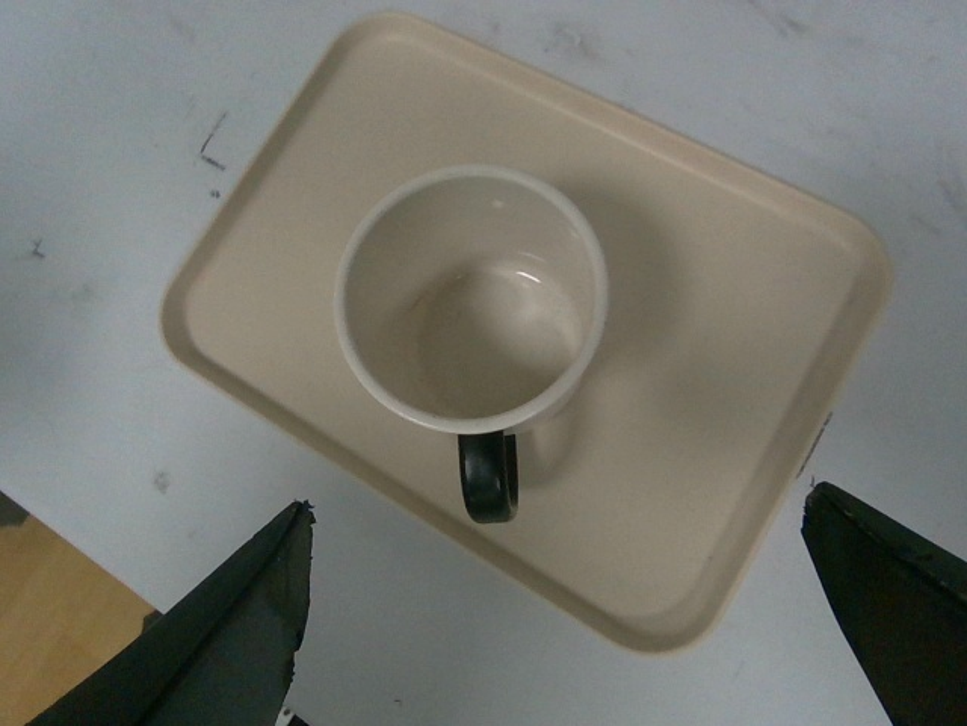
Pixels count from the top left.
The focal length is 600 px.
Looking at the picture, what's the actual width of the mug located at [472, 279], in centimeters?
Roughly 9.7 centimeters
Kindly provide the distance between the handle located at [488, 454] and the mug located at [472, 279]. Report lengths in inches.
Roughly 4.7 inches
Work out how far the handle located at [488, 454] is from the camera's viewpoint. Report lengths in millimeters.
Roughly 212 millimeters
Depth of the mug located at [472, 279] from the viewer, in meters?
Roughly 0.303 meters
